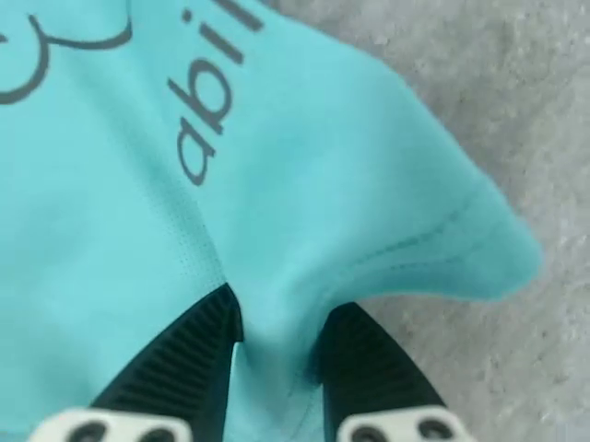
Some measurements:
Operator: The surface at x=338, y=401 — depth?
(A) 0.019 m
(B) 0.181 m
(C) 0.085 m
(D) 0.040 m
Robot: C
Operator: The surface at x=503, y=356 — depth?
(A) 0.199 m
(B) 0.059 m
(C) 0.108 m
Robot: A
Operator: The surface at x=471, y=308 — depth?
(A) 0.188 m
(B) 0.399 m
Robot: A
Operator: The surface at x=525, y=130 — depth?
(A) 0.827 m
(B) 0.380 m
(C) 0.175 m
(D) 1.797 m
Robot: C
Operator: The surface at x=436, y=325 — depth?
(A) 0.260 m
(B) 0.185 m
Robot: B
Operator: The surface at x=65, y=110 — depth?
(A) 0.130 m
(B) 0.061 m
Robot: A
